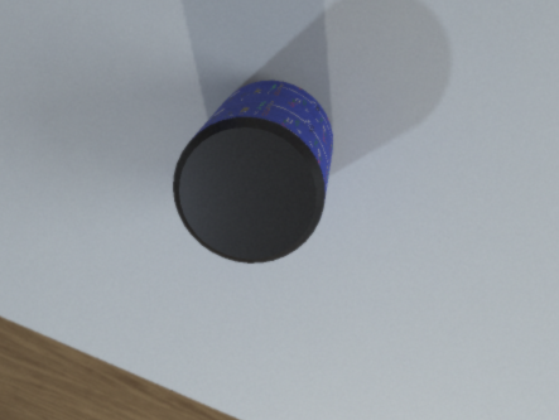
> I want to know how far the can seen at 256,173 is from the camera.
Around 0.366 m.
> I want to know how far the spot at pixel 365,39 is from the camera.
Around 0.448 m.
> I want to know how far the spot at pixel 288,11 is from the camera.
Around 0.448 m.
> I want to know how far the spot at pixel 529,140 is from the camera.
Around 0.457 m.
> I want to know how far the spot at pixel 193,82 is from the camera.
Around 0.467 m.
